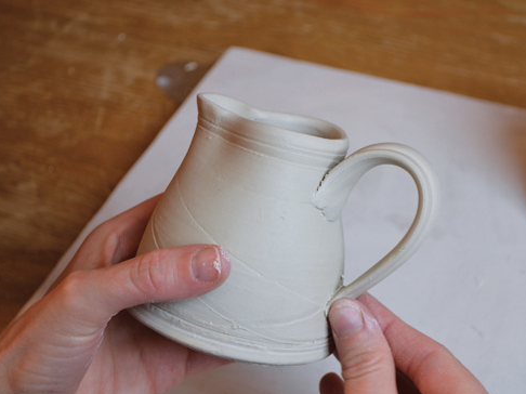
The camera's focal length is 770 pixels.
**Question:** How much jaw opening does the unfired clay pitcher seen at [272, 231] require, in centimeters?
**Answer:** I'd say 9.5 centimetres.

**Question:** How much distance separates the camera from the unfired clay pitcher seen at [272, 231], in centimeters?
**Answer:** Estimated at 28.3 centimetres.

